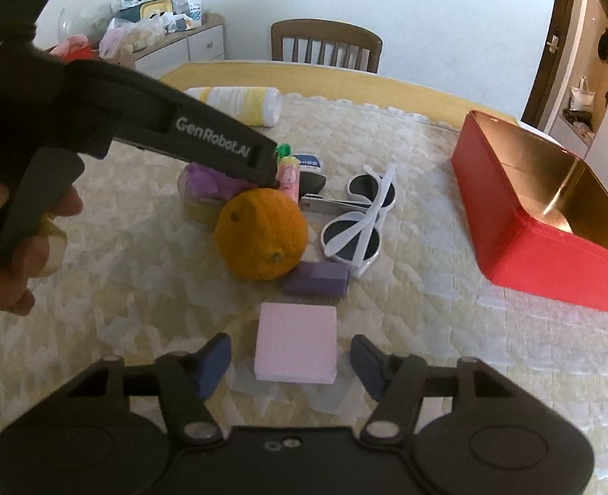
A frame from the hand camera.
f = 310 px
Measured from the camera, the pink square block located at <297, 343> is 6.1 in away.
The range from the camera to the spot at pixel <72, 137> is 2.5 in.
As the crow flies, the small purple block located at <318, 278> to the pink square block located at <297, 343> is 1.6 in.
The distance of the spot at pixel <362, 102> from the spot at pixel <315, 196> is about 9.5 in.
